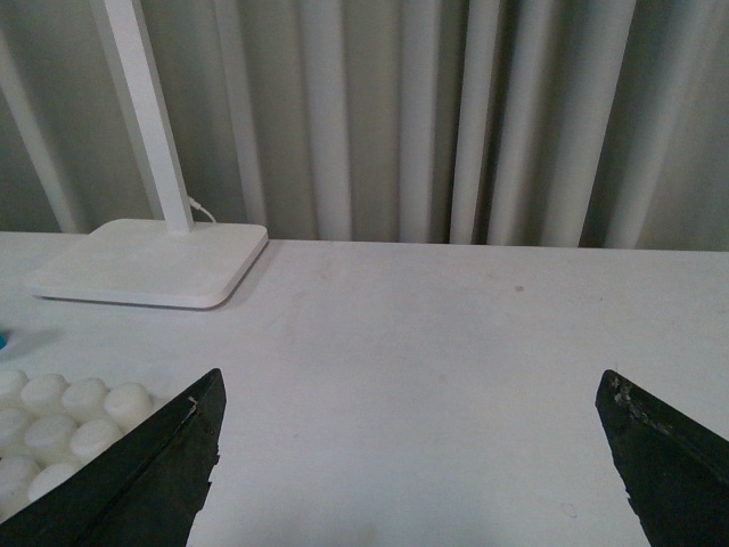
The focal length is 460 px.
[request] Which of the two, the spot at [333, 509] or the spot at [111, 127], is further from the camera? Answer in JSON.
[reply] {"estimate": "spot at [111, 127]"}
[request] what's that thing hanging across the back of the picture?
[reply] it's a grey curtain hanging in folds.
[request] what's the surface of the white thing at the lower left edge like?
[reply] it's covered in rows of smooth, rounded bumps.
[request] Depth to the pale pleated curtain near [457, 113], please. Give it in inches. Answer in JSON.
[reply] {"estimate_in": 20.2}
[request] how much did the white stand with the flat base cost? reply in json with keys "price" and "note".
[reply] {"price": null, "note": "can't tell the price from a photo"}
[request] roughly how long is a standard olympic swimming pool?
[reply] an olympic swimming pool is 50 metres long.
